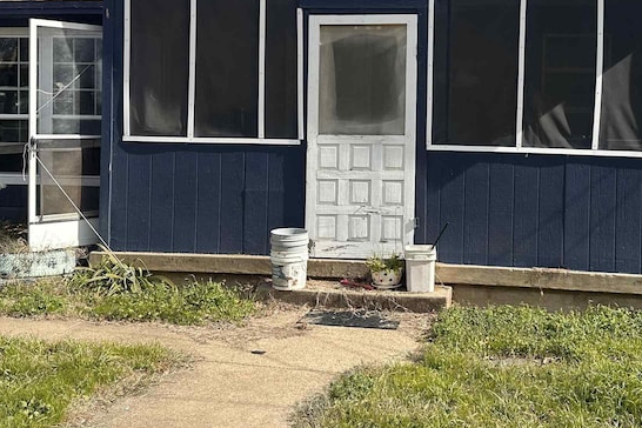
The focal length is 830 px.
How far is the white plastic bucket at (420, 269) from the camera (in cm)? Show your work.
Edges: (420, 244), (420, 293)
True span ~ 36.9 cm
Span in the image = 293 - 244 = 49 px
Depth = focal length * true span / span in the image = 830 * 36.9 / 49 = 625.0 cm
